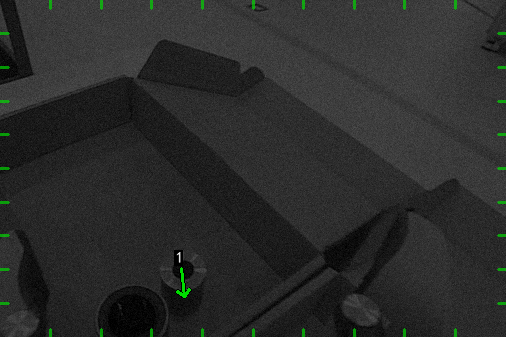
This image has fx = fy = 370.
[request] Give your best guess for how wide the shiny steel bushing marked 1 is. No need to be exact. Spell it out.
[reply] thirty-six millimetres
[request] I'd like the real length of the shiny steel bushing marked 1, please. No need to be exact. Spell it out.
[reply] fifty-nine millimetres
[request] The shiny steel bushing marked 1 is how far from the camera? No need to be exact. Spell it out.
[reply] two hundred ninety-nine millimetres
